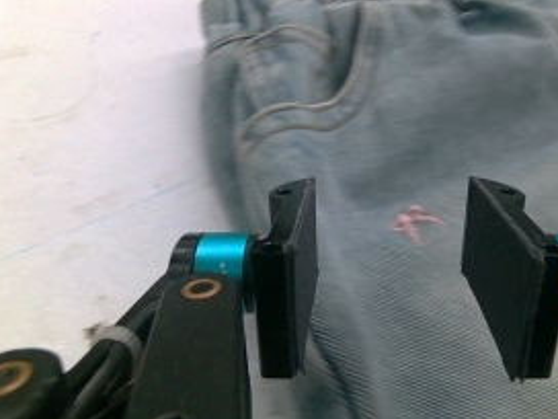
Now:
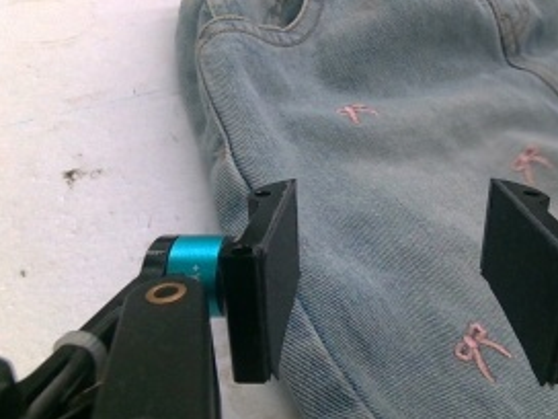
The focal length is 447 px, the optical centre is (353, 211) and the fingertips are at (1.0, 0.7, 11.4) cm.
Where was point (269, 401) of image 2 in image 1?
out of view
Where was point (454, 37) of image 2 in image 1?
[530, 94]
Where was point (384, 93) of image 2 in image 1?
[448, 171]
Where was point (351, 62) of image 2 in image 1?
[417, 131]
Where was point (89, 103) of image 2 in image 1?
[103, 211]
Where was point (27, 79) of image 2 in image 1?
[22, 179]
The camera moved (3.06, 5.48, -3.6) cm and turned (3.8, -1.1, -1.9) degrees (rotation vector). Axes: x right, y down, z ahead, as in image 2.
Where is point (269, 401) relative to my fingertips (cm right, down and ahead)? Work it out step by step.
Match in image 1: out of view, so can't triangulate
Estimated depth ≈ 12.2 cm
Right of the camera = (x − centre x) × depth / focal length = (269 − 353) × 12.2 / 447 = -2.3 cm
Down from the camera = (y − centre y) × depth / focal length = (401 − 211) × 12.2 / 447 = 5.2 cm
From the fingertips = (right, down, depth) − fingertips = (-2.3, 5.2, 12.2) − (1.0, 0.7, 11.4) = (-3.3, 4.5, 0.8) cm
Between the fingers? no
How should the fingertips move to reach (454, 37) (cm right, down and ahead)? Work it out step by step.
Match in image 1: (530, 94)
Lens distortion: small
Without the rotation = (530, 94) rotated by (-3.8, 1.1, 1.9) degrees = (541, 130)
Parallax in y = 130 − 37 = 93 px
Pixels from centre = 130 − 211 = -81 px
Depth = (focal length × move down − pixels from centre × move ahead) / parallax = (447 × 5.48 − (-81) × (-3.6)) / 93 = (2449.56 − 291.6) / 93 = 2157.96 / 93 = 23.2 cm
Right of the camera = (x − centre x) × depth / focal length = (454 − 353) × 23.2 / 447 = 5.2 cm
Down from the camera = (y − centre y) × depth / focal length = (37 − 211) × 23.2 / 447 = -9.0 cm
From the fingertips = (right, down, depth) − fingertips = (5.2, -9.0, 23.2) − (1.0, 0.7, 11.4) = (4.2, -9.7, 11.8) cm
Between the fingers? no
